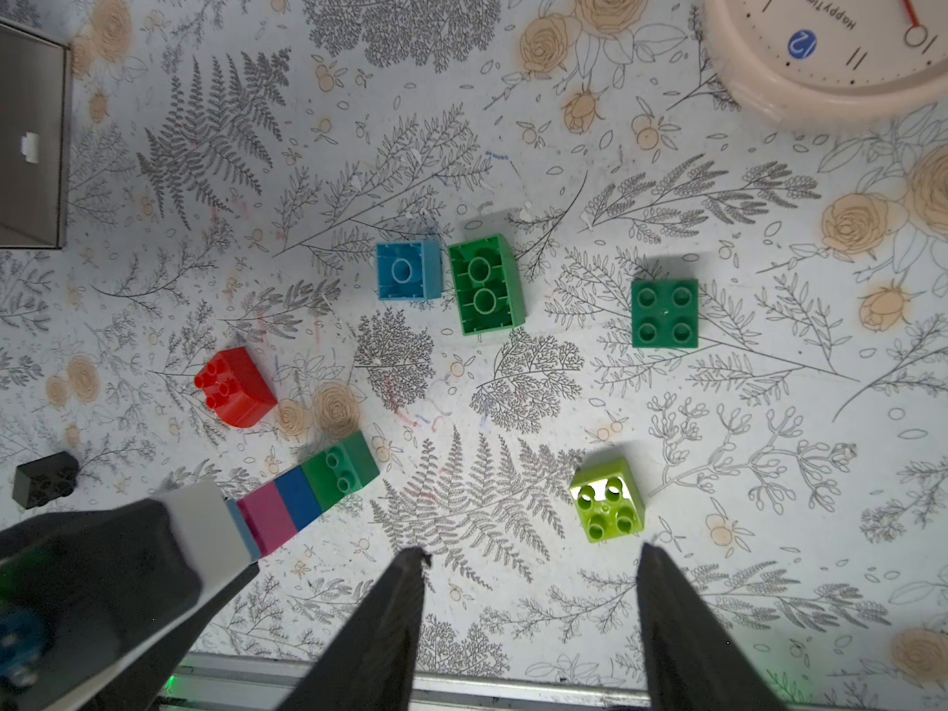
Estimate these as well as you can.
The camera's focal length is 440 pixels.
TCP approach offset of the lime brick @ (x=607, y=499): 10.4 centimetres
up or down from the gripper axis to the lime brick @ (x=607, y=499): down
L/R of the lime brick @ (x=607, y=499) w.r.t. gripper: right
